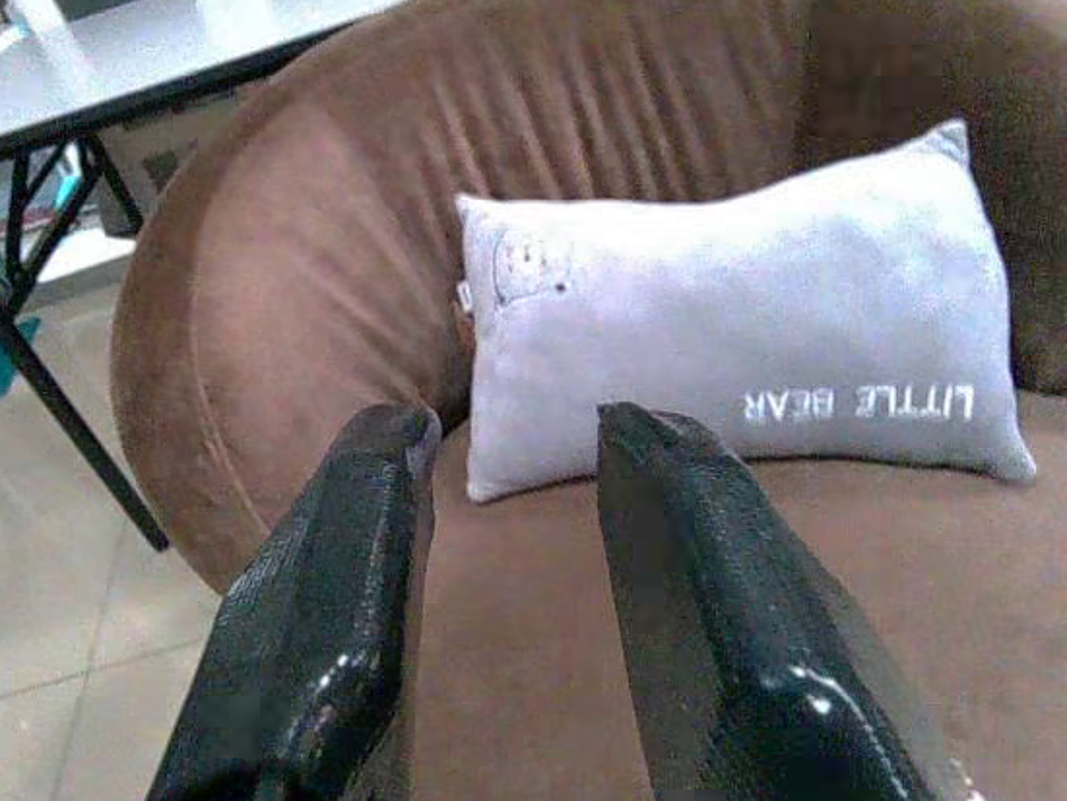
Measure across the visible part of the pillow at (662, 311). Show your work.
Actual size: about 38.6 cm
Opposite edges: (475, 319), (1007, 299)
Apparent size = sqrt((1007 - 475)^2 + (319 - 299)^2) = 532 px
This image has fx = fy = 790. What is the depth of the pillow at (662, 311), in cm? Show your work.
Depth = focal length * actual size / apparent size = 790 * 38.6 / 532 = 57.3 cm
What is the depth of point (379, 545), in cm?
6.7
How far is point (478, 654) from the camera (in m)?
0.573
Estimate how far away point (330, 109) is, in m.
0.714
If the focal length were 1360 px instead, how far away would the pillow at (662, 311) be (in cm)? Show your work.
Depth = focal length * actual size / apparent size = 1360 * 38.6 / 532 = 98.7 cm
